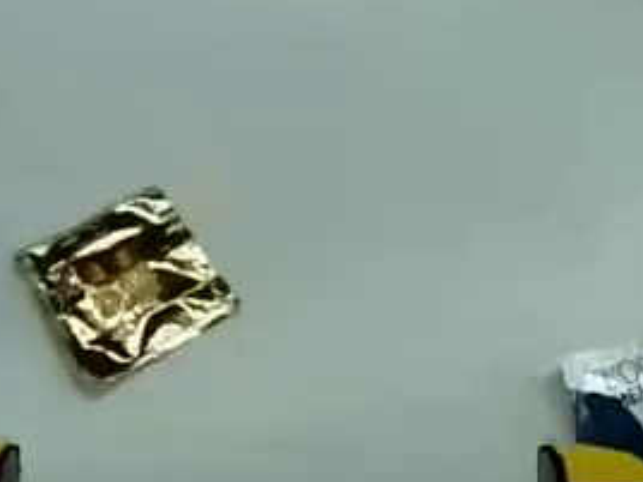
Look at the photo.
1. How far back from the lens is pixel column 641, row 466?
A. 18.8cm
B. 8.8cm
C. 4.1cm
B
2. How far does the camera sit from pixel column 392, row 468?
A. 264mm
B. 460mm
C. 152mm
C
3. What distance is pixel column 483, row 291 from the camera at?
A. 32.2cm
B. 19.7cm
B
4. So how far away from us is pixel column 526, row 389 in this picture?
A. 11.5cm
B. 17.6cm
B
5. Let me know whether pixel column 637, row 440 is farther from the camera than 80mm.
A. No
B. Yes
B
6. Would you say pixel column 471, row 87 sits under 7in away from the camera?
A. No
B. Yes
A
